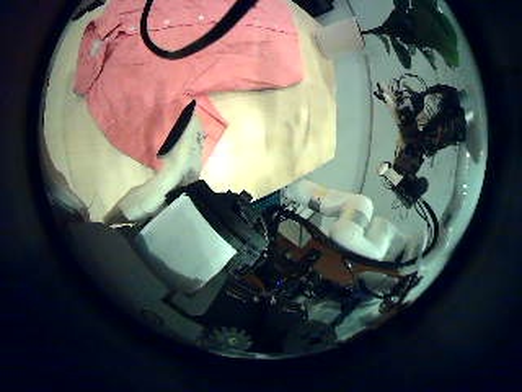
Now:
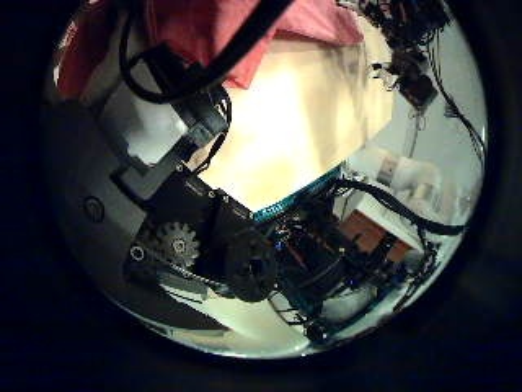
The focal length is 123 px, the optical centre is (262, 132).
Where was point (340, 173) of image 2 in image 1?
[280, 202]
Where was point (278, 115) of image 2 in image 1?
[218, 156]
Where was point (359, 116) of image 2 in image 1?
[291, 157]
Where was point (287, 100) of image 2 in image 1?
[225, 147]
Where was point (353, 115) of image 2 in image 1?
[283, 156]
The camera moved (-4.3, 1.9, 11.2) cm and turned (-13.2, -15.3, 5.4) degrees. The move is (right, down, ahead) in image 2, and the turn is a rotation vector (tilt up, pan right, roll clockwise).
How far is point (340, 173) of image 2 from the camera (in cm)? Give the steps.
Same point in image 1: (280, 202)
Lens distortion: too large to triangulate
Depth ≈ 35.5 cm
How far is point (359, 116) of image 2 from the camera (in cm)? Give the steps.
Same point in image 1: (291, 157)
Lens distortion: too large to triangulate
Depth ≈ 26.1 cm
